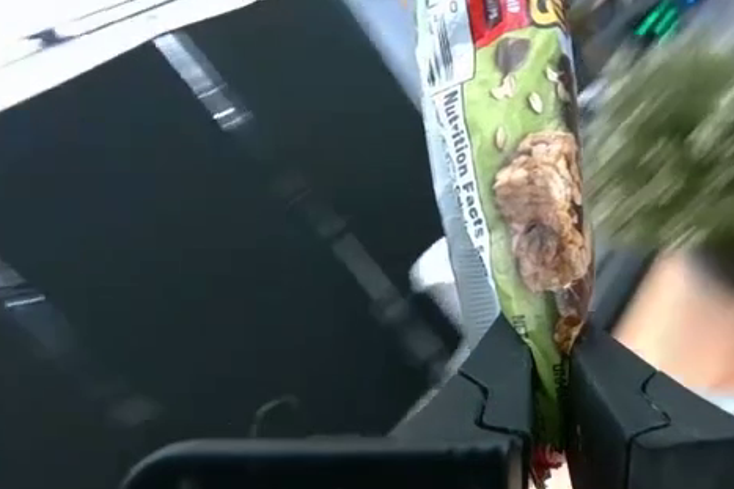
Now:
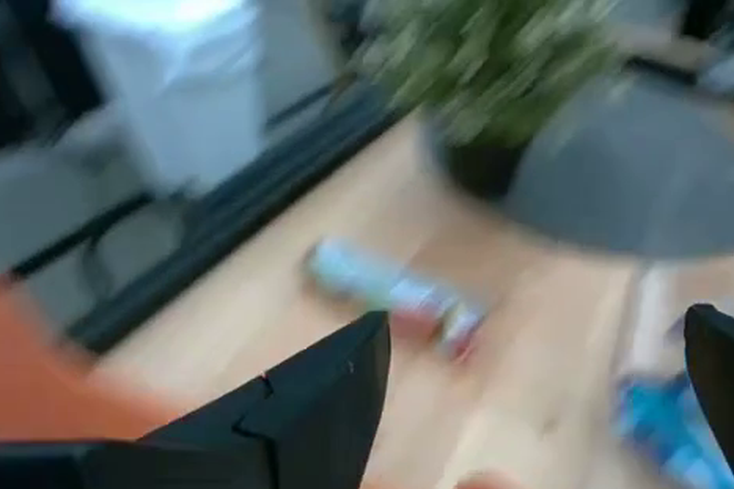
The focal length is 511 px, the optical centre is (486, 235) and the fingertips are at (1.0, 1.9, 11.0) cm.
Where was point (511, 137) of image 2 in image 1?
out of view
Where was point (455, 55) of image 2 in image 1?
[646, 187]
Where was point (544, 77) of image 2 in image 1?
out of view
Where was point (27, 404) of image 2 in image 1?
out of view
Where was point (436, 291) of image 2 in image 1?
out of view
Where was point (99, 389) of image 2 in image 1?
out of view
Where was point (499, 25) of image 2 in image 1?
[678, 143]
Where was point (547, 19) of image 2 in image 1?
[715, 112]
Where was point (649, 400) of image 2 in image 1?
out of view
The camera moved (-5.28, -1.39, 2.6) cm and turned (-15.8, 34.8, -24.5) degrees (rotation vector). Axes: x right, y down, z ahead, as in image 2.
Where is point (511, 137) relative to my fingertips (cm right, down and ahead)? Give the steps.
In image 1: out of view, so can't triangulate
Depth by eye ≈ 34.8 cm
Right of the camera = (x - centre x) · depth / focal length = (511 - 486) · 34.8 / 511 = 1.7 cm
Down from the camera = (y - centre y) · depth / focal length = (137 - 235) · 34.8 / 511 = -6.7 cm
Offset = (right, down, depth) - fingertips = (1.7, -6.7, 34.8) - (1.0, 1.9, 11.0) = (0.7, -8.6, 23.8) cm
Between the fingers? no
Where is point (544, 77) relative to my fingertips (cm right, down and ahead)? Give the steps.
In image 1: out of view, so can't triangulate
Depth by eye ≈ 33.8 cm
Right of the camera = (x - centre x) · depth / focal length = (544 - 486) · 33.8 / 511 = 3.8 cm
Down from the camera = (y - centre y) · depth / focal length = (77 - 235) · 33.8 / 511 = -10.5 cm
Offset = (right, down, depth) - fingertips = (3.8, -10.5, 33.8) - (1.0, 1.9, 11.0) = (2.8, -12.4, 22.8) cm
Between the fingers? no
